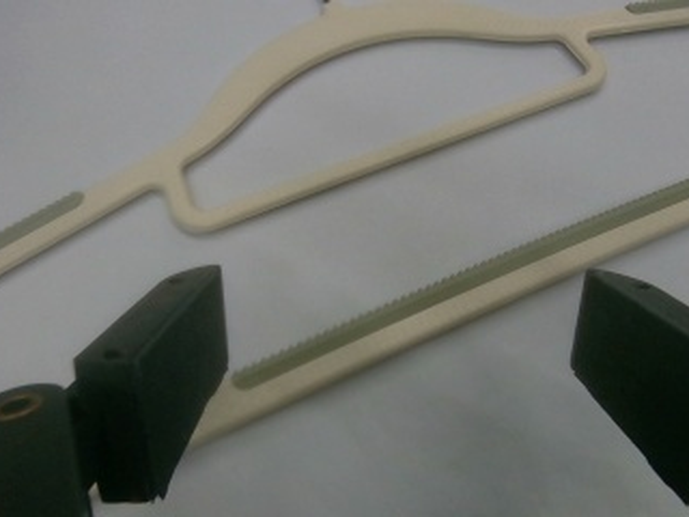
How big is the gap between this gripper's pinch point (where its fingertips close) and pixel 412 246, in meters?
0.029

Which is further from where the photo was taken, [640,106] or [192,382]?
[640,106]

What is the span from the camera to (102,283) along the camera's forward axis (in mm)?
137

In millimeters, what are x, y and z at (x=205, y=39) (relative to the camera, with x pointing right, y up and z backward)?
(-52, 82, -177)

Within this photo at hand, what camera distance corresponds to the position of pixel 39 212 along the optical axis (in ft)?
0.480

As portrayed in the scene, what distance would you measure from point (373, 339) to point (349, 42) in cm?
11.2

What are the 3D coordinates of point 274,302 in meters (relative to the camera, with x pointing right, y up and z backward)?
(-0.020, -0.012, -0.132)

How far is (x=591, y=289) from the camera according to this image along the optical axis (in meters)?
0.089

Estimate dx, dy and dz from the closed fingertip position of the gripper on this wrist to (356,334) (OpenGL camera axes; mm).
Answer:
(-9, -14, -14)

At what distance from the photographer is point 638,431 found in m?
0.078

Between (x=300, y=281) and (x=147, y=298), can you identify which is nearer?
(x=147, y=298)

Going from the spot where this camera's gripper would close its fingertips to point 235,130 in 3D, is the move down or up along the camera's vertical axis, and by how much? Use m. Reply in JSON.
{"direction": "up", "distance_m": 0.050}

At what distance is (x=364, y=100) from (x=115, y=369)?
0.127m

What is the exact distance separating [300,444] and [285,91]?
116 millimetres

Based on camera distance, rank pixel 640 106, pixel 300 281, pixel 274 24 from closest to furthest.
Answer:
pixel 300 281, pixel 640 106, pixel 274 24

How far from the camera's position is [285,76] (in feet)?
0.546

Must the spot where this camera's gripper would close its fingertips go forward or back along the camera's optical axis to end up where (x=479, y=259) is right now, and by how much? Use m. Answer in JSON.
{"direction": "forward", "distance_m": 0.024}

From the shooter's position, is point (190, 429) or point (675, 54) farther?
point (675, 54)

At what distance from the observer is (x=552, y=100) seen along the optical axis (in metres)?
0.159

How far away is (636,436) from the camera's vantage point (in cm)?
7.8

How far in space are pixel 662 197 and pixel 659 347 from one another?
0.091 m

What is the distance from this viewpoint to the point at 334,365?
0.123 metres

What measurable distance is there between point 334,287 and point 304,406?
33 millimetres

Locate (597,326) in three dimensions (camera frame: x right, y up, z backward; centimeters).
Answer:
(4.8, -1.3, -8.8)

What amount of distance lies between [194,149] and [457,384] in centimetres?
10.9

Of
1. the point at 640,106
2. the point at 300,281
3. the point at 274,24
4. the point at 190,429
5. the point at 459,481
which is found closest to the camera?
the point at 190,429

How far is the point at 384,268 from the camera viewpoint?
0.136m
